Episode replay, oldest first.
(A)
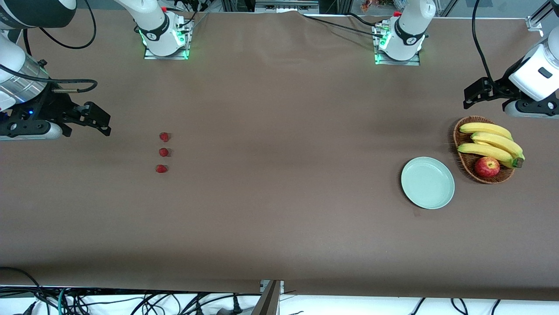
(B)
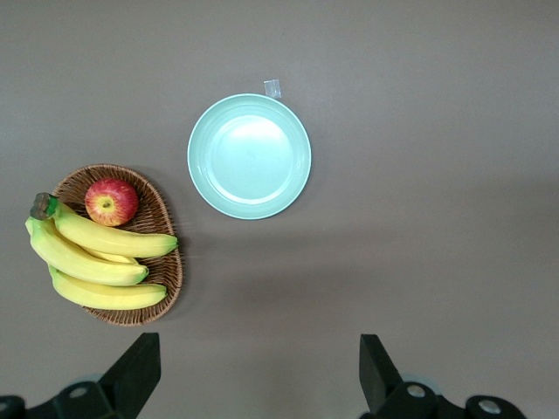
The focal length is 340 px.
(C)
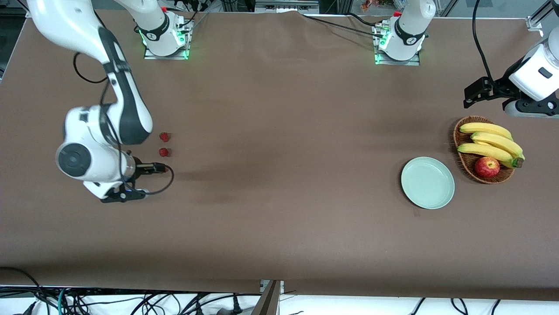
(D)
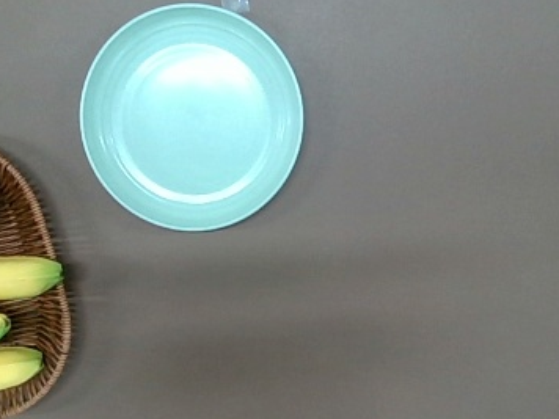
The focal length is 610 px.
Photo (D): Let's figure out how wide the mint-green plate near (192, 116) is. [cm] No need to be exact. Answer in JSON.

{"value_cm": 20}

